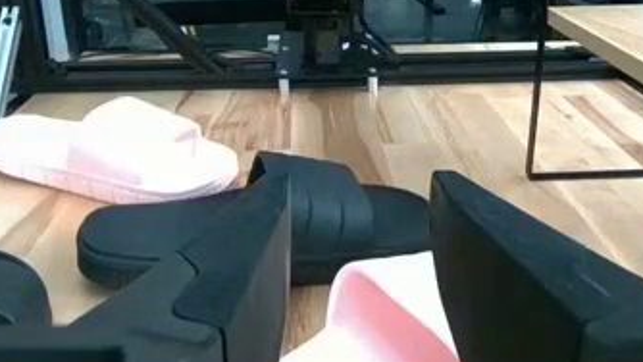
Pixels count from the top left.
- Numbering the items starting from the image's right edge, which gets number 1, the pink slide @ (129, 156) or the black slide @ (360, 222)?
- The black slide
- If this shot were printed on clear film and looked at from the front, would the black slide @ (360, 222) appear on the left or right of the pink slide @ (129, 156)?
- Right
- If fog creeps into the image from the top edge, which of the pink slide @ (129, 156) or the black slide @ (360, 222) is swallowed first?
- The pink slide
